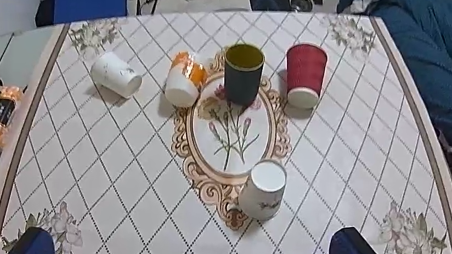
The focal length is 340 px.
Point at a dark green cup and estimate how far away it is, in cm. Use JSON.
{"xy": [244, 74], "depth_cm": 57.6}
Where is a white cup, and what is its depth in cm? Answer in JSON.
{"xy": [115, 75], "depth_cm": 64.2}
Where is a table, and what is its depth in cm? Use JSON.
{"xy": [133, 252], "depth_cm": 49.8}
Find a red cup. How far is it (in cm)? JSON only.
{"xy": [304, 75], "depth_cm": 60.7}
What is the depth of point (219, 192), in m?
0.552
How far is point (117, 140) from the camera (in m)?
0.622
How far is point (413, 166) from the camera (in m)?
0.552
